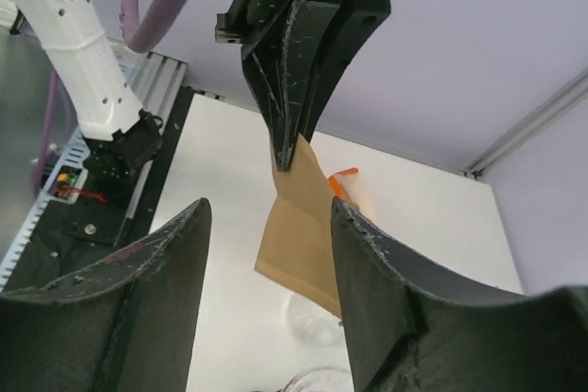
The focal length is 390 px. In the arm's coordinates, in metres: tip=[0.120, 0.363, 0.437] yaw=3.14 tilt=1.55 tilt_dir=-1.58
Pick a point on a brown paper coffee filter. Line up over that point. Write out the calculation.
Brown paper coffee filter: pixel (294, 258)
Going straight down, the gripper lands at: (142, 382)
Error right in the picture ≈ 0.040 m
Error up in the picture ≈ 0.014 m
Picture right, in the arm's axes = (cos(yaw), sin(yaw)) = (cos(3.14), sin(3.14)) = (-1.000, 0.002)
Picture up, in the arm's axes = (-sin(yaw), cos(yaw)) = (-0.002, -1.000)
Move = error right × picture right + error up × picture up = 0.040 × (-1.000, 0.002) + 0.014 × (-0.002, -1.000) = (-0.040, -0.014) m
New position = tip + move = (0.120, 0.363) + (-0.040, -0.014) = (0.080, 0.349) m
Length of the move = √((-0.040)² + (-0.014)²) = 0.042 m
Lined up already (within 0.02 m)? 0.042 ≥ 0.02, so no
